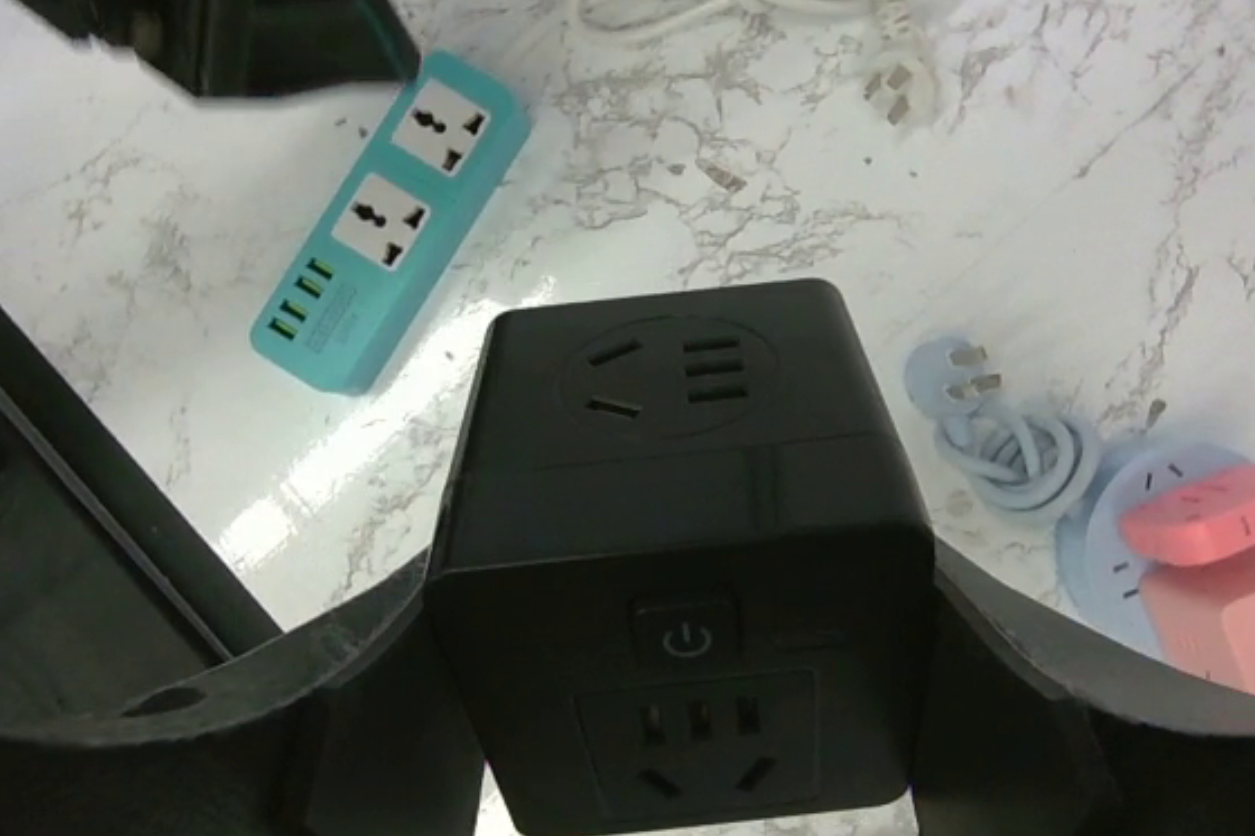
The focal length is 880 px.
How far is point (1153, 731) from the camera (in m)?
0.059
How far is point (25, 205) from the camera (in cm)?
41.2
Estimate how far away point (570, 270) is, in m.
0.418
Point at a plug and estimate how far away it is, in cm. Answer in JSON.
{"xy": [1211, 521], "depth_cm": 33.5}
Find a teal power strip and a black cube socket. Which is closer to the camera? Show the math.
Teal power strip: at (393, 225), depth ≈ 38.5 cm
Black cube socket: at (682, 595), depth ≈ 9.9 cm
Comparison: 9.9 < 38.5
Answer: black cube socket
